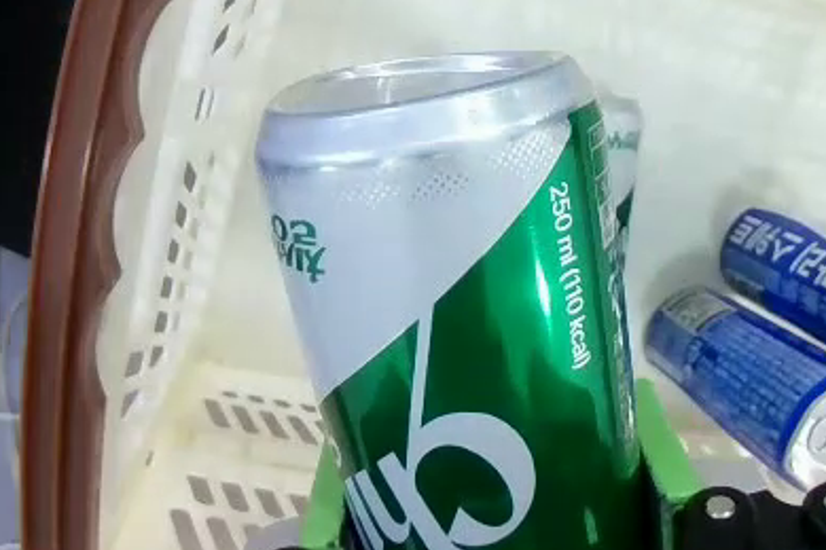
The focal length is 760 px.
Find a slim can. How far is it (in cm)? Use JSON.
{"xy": [469, 409], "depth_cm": 9.8}
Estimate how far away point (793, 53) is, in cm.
36.2
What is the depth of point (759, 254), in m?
0.342
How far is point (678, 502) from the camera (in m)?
0.105
